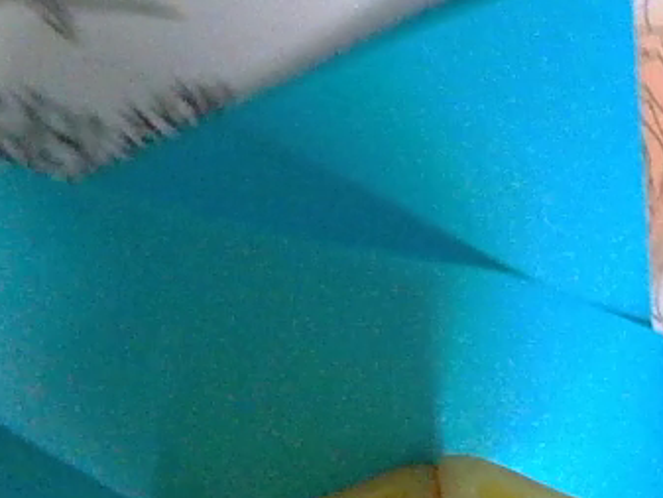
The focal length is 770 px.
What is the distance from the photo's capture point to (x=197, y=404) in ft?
0.24

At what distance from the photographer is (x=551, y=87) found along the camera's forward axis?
79 millimetres

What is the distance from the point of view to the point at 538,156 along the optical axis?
81 millimetres

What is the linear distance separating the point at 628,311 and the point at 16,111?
0.08 m

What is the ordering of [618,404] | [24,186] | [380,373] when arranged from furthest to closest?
[618,404], [380,373], [24,186]

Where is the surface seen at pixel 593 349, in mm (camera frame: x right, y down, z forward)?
(35, 13, 100)

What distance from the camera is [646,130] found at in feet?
0.32

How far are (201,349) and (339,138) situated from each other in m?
0.02

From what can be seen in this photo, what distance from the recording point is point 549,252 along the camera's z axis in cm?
8.8

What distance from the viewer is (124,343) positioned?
66 millimetres

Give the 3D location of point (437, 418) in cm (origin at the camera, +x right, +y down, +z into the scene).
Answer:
(1.2, 1.9, 8.8)

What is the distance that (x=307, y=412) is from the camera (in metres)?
0.08

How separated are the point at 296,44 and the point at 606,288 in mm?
54

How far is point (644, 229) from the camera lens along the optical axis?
95mm

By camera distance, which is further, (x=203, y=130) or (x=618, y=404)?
(x=618, y=404)

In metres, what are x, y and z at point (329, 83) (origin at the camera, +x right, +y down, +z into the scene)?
(0.000, -0.015, 0.067)

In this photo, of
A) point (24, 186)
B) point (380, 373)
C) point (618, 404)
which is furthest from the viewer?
point (618, 404)

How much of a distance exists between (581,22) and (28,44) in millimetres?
53

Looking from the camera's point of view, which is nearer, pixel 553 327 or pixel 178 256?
pixel 178 256

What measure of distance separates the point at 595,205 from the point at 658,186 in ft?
0.06

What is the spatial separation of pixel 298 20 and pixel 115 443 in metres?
0.04

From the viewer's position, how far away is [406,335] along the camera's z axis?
82mm
